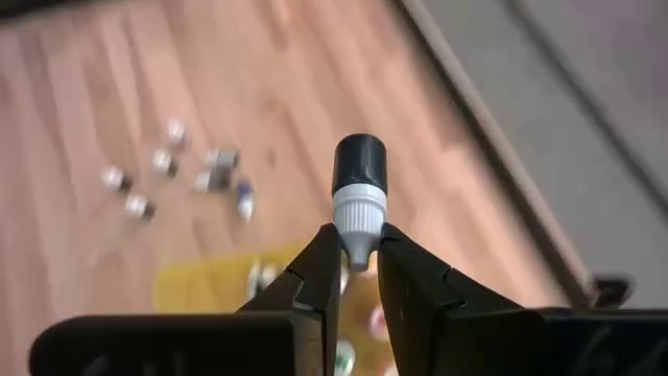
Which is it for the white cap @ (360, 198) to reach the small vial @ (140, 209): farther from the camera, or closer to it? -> farther
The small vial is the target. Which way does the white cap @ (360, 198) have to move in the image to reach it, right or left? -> left
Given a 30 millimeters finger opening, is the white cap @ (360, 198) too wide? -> no
